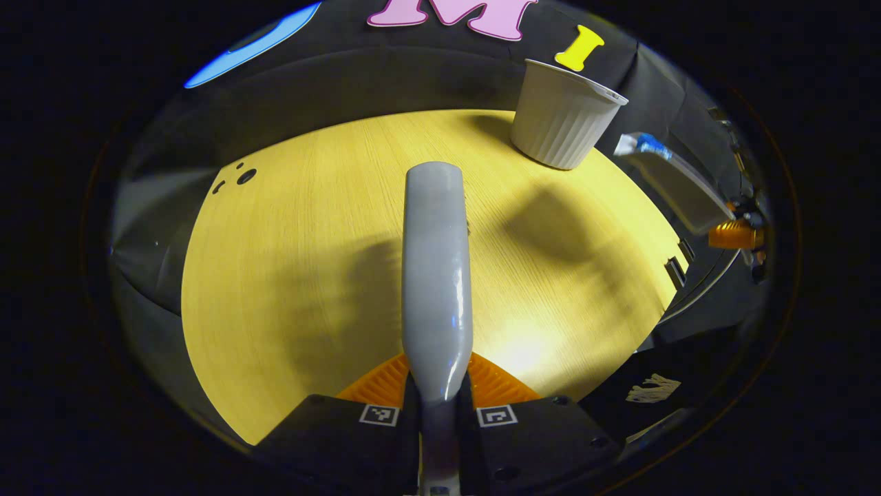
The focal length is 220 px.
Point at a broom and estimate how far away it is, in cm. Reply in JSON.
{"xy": [436, 275], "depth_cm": 11.4}
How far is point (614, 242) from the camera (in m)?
0.30
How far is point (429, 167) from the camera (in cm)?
13.9
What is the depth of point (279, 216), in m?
0.28
